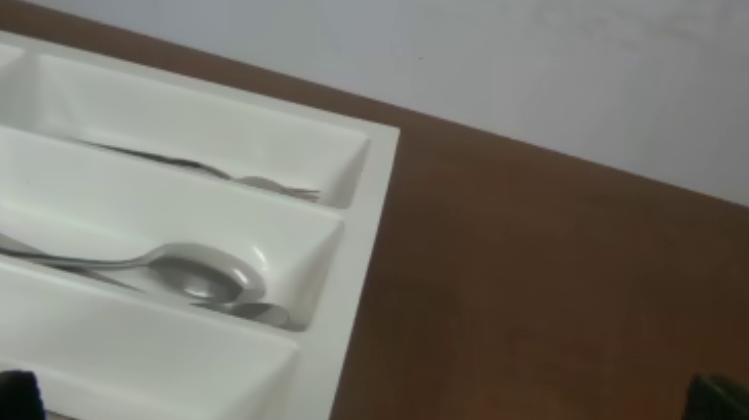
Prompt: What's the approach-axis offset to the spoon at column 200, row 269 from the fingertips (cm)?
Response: 23.3 centimeters

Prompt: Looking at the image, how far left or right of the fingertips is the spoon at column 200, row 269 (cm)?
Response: 8.6 centimeters left

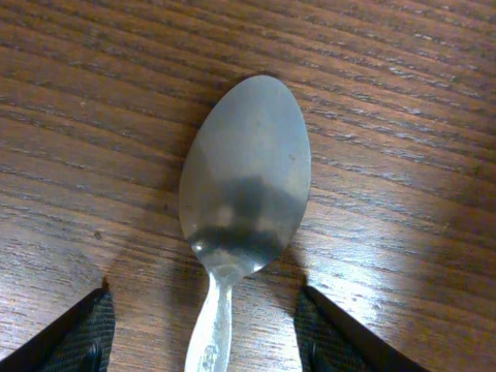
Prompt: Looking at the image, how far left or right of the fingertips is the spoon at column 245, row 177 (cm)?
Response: 0.9 centimeters right

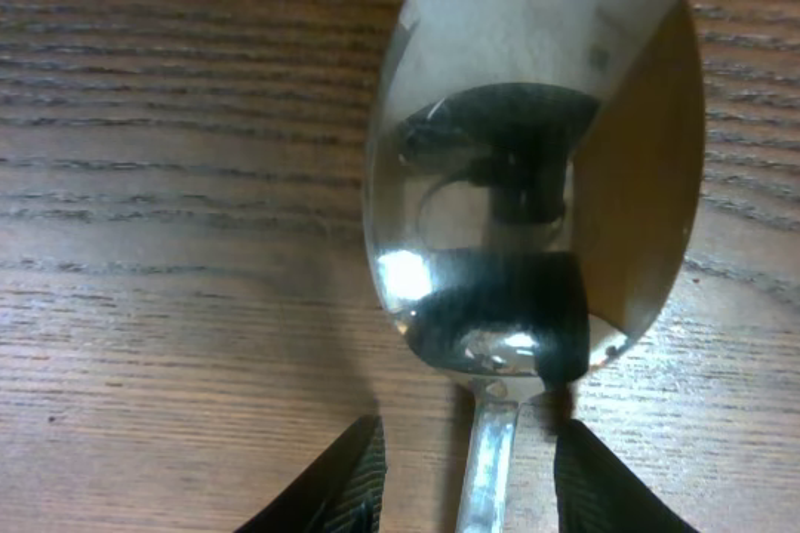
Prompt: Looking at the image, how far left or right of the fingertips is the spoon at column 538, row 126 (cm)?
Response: 1.0 centimeters right

